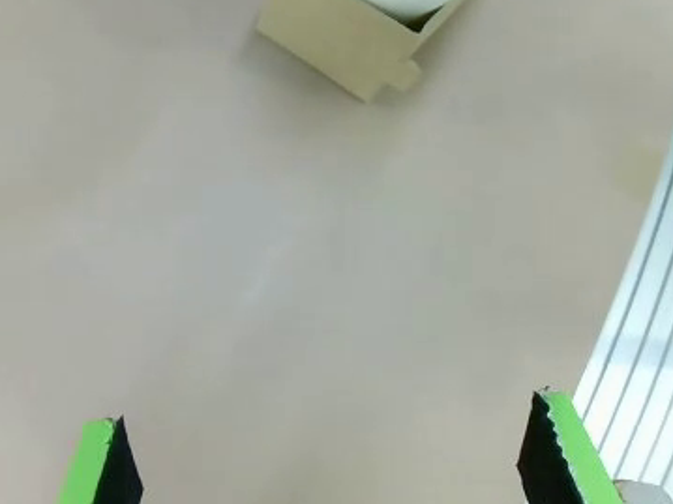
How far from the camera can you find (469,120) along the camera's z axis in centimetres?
42.2

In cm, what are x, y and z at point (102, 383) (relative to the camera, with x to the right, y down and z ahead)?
(-12.5, 7.0, 34.4)

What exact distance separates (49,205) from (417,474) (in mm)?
259

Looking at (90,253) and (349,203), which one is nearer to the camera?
(90,253)

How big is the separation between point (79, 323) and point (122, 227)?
0.058 m

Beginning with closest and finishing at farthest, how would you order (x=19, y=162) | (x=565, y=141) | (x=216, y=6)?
(x=19, y=162), (x=216, y=6), (x=565, y=141)

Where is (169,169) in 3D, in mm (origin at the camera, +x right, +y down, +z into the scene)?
(-93, -46, 372)

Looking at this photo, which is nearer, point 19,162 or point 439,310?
point 19,162

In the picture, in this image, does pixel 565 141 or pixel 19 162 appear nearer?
pixel 19 162

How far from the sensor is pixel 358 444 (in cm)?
37.2

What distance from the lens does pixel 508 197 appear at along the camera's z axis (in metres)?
0.420

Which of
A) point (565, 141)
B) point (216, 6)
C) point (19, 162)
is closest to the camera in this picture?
point (19, 162)

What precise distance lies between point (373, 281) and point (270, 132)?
105 millimetres

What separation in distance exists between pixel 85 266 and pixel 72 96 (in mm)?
100

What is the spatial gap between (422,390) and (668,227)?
0.381 m

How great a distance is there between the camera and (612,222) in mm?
437

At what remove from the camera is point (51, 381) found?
33.8 cm

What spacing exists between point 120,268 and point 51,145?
8.2 centimetres

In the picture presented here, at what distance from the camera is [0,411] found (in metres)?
0.328

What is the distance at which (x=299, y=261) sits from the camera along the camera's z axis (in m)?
0.381

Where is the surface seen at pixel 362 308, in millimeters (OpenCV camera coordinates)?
(15, 32, 385)

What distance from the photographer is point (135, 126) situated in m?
0.370

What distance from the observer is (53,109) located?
0.360 m
